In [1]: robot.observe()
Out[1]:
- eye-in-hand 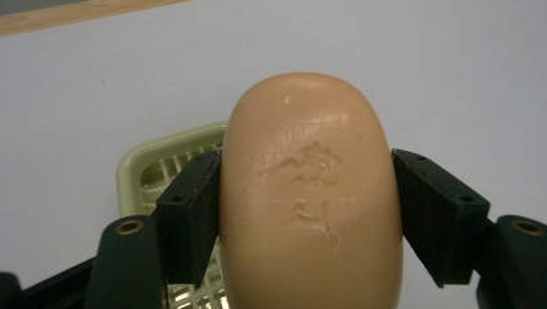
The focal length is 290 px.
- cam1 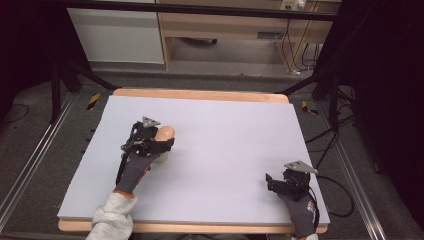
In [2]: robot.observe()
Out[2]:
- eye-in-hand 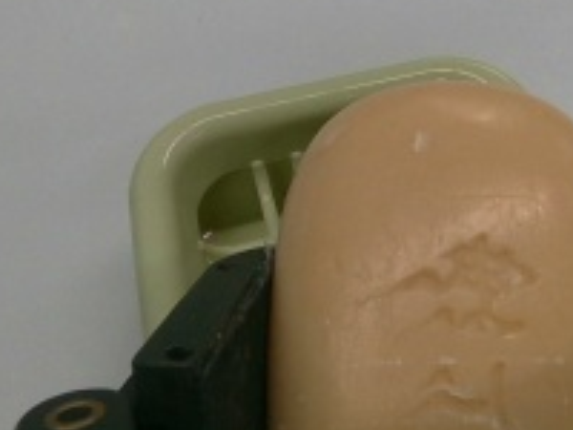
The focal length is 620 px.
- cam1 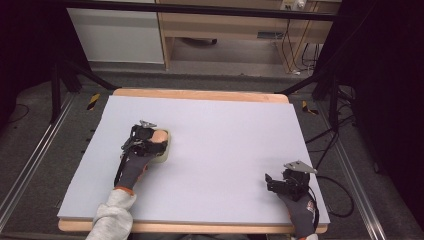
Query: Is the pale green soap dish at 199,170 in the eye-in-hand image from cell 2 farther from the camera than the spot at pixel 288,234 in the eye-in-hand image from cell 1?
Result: Yep
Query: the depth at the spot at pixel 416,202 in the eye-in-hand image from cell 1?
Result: ~8.1 centimeters
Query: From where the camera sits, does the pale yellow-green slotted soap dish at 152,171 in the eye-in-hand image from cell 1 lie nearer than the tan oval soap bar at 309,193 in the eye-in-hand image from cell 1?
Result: Nope
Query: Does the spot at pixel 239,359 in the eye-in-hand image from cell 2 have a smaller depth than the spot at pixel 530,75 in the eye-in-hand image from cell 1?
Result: Yep
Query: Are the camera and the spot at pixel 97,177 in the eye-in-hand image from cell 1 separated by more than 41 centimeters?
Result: Nope
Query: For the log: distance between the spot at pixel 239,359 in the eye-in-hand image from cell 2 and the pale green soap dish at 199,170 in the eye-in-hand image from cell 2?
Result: ~6.3 centimeters
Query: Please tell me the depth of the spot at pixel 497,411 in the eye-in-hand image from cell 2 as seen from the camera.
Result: ~7.0 centimeters
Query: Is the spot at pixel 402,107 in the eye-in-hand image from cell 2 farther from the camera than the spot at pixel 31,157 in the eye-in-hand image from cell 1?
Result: Nope
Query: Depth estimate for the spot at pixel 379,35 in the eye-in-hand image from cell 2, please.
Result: ~18.2 centimeters
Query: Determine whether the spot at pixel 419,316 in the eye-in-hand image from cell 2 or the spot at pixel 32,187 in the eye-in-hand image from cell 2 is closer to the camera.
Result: The spot at pixel 419,316 in the eye-in-hand image from cell 2
